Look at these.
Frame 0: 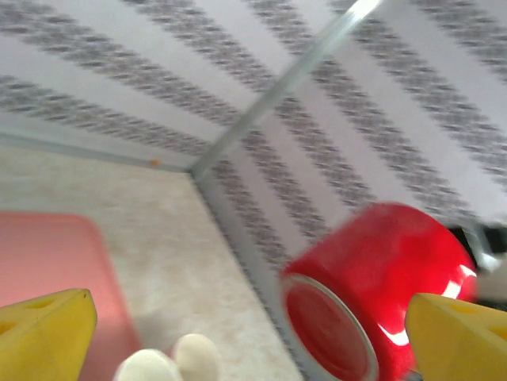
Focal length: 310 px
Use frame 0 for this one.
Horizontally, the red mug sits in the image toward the right.
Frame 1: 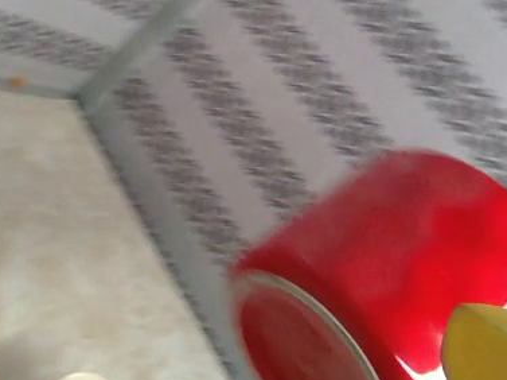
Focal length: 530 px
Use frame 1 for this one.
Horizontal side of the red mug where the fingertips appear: left
